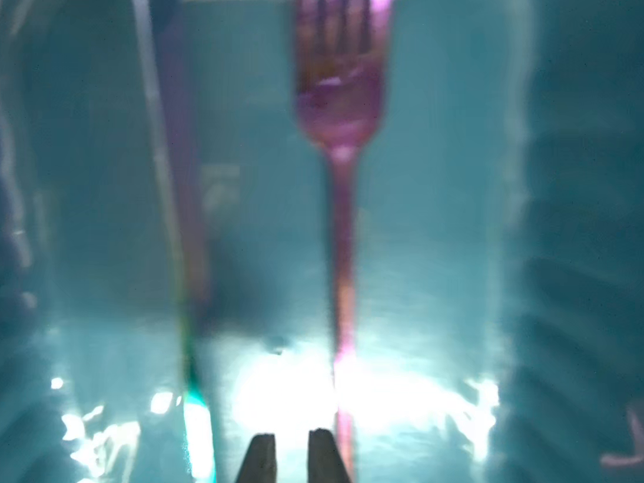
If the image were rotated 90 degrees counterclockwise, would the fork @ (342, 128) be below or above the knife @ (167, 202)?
above
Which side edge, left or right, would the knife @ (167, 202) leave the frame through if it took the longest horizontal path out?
right
